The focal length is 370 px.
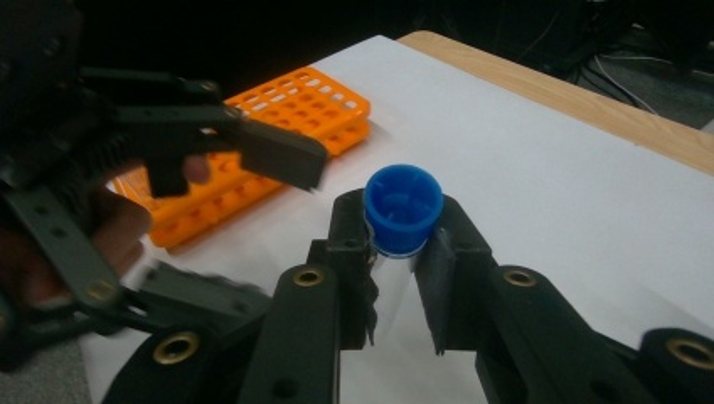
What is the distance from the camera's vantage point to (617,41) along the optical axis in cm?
170.7

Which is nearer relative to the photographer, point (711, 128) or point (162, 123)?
point (162, 123)

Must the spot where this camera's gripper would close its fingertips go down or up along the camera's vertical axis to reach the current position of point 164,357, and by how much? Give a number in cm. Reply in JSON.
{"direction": "down", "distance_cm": 1.7}

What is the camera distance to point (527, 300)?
64 mm

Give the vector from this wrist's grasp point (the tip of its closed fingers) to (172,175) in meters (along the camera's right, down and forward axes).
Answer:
(-0.089, -0.018, 0.048)

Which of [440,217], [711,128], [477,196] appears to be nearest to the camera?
[440,217]

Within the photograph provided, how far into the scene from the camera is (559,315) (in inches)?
2.38

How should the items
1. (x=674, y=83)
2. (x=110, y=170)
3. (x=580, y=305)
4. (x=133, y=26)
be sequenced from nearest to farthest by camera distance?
(x=110, y=170), (x=580, y=305), (x=133, y=26), (x=674, y=83)

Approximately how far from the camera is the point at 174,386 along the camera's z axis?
49 mm

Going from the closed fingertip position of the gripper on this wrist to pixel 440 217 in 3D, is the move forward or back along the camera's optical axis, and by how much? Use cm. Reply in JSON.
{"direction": "back", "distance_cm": 2.5}

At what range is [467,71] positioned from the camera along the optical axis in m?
0.522

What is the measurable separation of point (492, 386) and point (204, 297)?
0.231 ft

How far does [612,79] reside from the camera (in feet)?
5.004

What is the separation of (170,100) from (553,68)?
1.679m

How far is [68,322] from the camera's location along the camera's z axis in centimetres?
9.6

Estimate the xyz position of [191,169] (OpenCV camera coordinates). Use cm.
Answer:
(-7.3, -1.4, 16.2)

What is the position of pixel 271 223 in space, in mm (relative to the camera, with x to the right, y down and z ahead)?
(-78, 20, 339)

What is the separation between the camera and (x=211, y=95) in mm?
172

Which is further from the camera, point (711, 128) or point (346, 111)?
point (711, 128)

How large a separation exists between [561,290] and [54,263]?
291 millimetres

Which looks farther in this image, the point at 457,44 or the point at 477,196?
the point at 457,44

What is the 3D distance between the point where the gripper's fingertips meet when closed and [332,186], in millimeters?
256

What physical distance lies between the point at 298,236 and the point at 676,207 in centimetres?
32.2

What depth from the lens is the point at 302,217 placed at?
1.115ft

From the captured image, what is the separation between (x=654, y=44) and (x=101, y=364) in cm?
222.3

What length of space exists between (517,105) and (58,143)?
429mm

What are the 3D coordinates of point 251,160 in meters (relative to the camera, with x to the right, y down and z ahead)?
(-0.048, -0.019, 0.169)
